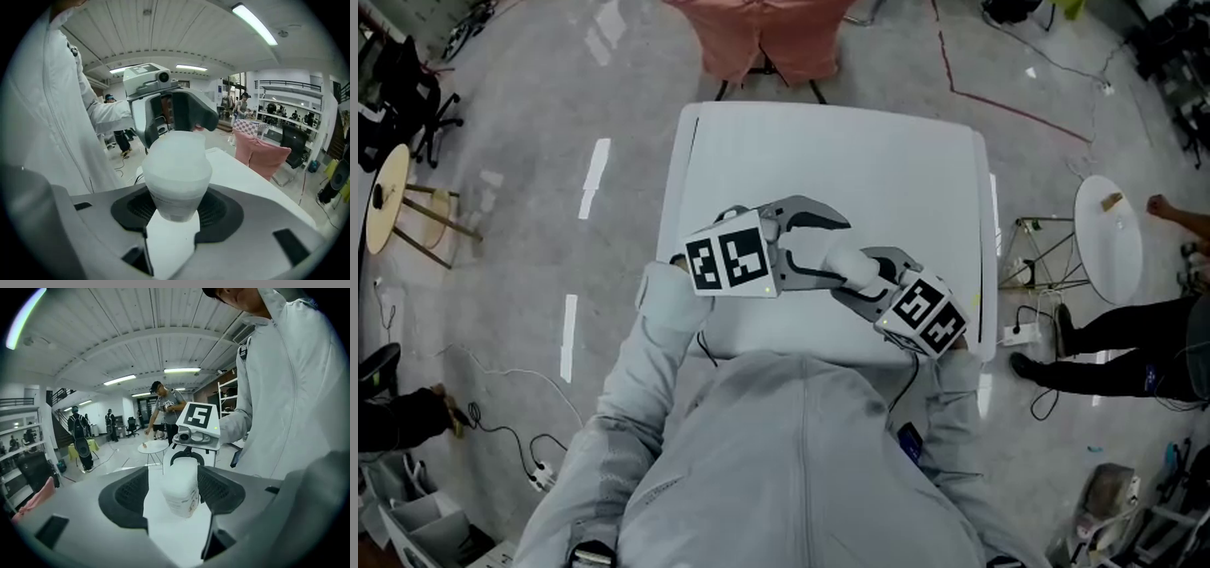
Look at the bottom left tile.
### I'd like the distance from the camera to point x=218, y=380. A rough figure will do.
3.5 meters

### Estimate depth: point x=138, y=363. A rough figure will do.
2.3 meters

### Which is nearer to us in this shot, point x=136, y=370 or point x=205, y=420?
Point x=205, y=420

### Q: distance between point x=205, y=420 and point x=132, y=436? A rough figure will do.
5.2 meters

